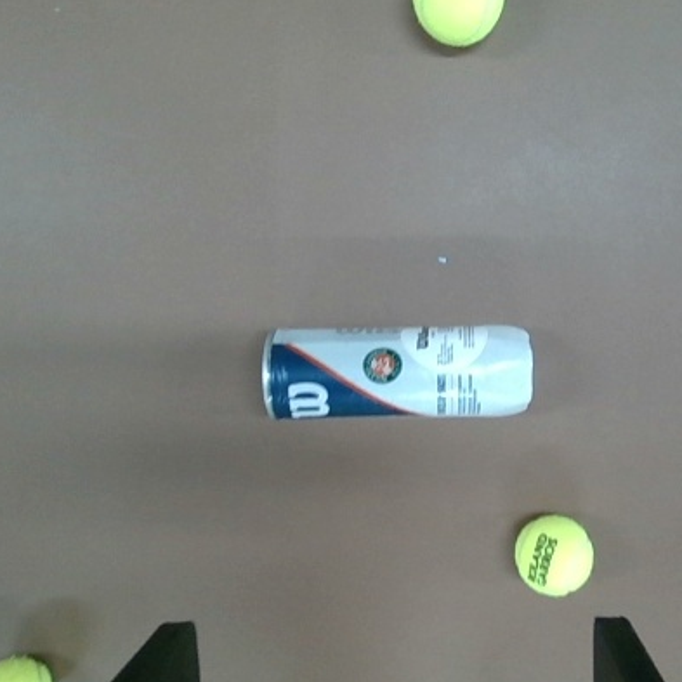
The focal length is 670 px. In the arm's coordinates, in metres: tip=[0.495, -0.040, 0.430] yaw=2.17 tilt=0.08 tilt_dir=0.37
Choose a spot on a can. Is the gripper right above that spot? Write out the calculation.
Can: at (365, 372)
Going straight down, the gripper lands at: (430, 371)
Gap right in the picture ≈ -0.050 m
Gap up in the picture ≈ 0.001 m
Picture right, in the arm's axes = (cos(yaw), sin(yaw)) = (cos(2.17), sin(2.17)) = (-0.564, 0.826)
Picture up, in the arm's axes = (-sin(yaw), cos(yaw)) = (-0.826, -0.564)
Move = gap right × picture right + gap up × picture up = -0.050 × (-0.564, 0.826) + 0.001 × (-0.826, -0.564) = (0.027, -0.042) m
Goal = tip + move = (0.495, -0.040) + (0.027, -0.042) = (0.522, -0.082) m
Distance to move = √(0.027² + (-0.042)²) = 0.050 m
Lined up (within 0.02 m)? 0.050 ≥ 0.02, so no
